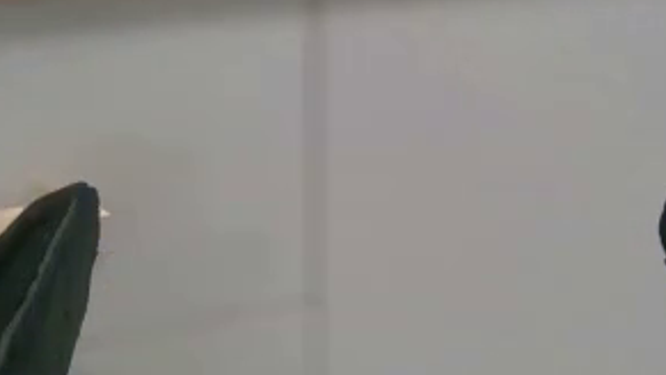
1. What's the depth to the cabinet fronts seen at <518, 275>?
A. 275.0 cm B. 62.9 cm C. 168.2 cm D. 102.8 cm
B
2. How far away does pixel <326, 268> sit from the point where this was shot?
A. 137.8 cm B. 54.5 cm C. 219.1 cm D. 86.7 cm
B
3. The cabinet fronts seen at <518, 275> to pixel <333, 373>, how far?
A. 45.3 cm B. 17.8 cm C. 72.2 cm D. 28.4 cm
B
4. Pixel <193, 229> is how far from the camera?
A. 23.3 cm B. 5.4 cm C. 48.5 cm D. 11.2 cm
C
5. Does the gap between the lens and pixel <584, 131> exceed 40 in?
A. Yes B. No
B
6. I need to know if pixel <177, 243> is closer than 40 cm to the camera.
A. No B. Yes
A
